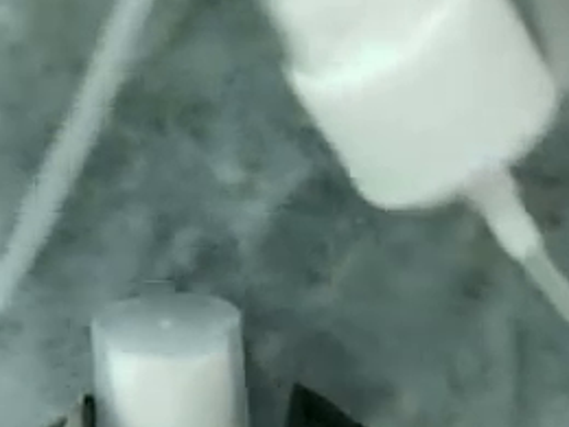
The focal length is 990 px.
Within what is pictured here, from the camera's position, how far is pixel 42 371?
12.6 centimetres

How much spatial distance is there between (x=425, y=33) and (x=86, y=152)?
0.045 metres

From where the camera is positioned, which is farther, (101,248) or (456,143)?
(101,248)

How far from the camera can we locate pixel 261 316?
0.128 metres

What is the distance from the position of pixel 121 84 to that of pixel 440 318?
0.166 ft

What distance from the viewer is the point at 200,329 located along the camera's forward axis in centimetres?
11.0

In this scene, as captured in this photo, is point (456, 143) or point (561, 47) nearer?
point (456, 143)

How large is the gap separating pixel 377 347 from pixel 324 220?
0.018 m

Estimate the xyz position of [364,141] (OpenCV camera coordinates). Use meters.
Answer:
(0.008, -0.007, 0.106)

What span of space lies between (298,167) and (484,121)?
0.029m

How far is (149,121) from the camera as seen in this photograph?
0.123 meters

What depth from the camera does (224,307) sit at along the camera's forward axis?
0.382 feet

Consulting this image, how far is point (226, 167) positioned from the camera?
0.125 meters

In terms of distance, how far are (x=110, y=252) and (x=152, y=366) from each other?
0.023 m

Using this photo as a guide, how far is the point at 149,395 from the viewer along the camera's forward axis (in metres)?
0.108

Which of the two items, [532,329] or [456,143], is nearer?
[456,143]

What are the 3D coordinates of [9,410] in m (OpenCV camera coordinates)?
(-0.036, 0.026, 0.126)

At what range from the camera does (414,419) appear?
131mm

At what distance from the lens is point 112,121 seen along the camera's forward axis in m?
0.123

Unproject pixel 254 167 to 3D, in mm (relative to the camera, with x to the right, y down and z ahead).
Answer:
(-4, -6, 125)
